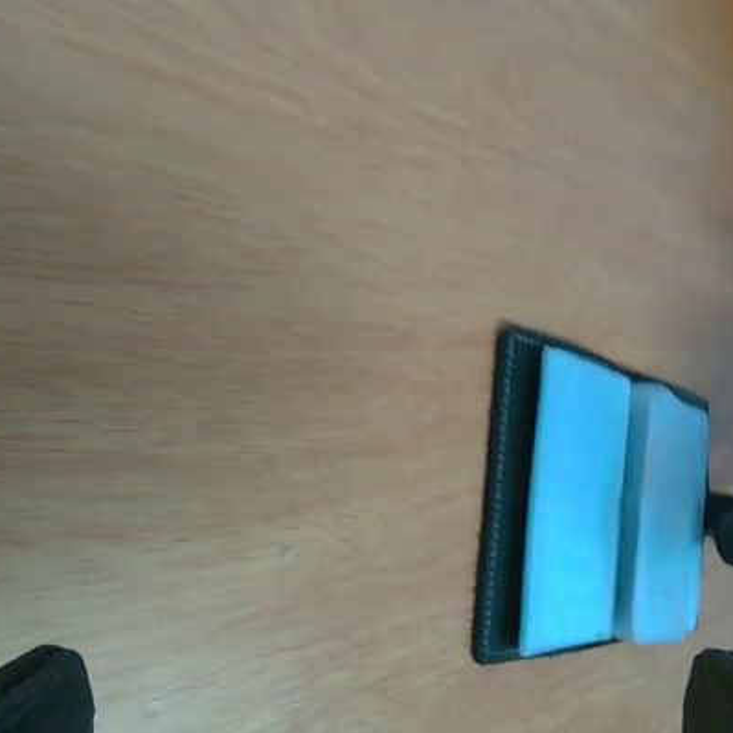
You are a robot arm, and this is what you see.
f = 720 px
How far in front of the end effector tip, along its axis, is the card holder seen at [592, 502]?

Roughly 0.145 m.

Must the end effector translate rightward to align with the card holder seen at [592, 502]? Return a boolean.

True

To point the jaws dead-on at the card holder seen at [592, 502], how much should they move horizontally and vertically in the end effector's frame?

Right 0.071 m; down 0.059 m.

